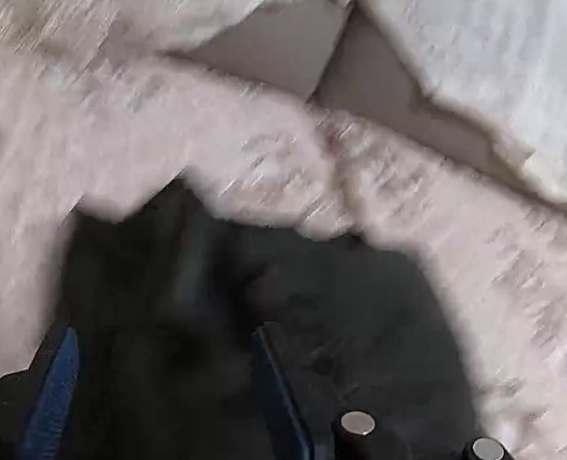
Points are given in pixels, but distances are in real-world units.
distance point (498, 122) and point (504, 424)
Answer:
About 0.388 m.
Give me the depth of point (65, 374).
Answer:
About 0.095 m.
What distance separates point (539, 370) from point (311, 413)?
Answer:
About 0.372 m.
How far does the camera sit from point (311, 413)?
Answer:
About 0.087 m.
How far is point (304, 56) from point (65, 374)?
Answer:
About 0.480 m.
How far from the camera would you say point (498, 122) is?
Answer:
About 0.544 m.
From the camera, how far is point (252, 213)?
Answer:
About 0.330 m.
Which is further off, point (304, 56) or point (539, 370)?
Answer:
Point (304, 56).
